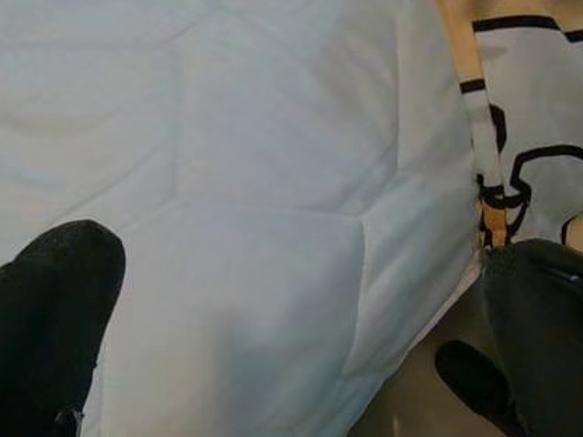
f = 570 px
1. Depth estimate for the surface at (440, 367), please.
Somewhere near 0.877 metres.
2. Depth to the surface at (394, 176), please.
0.295 metres or so.
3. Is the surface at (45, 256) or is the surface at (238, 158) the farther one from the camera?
I think the surface at (238, 158).
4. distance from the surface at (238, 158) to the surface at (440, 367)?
Approximately 0.701 metres.
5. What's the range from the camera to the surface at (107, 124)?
The surface at (107, 124) sits about 0.272 metres away.
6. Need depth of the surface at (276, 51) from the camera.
That's 0.292 metres.
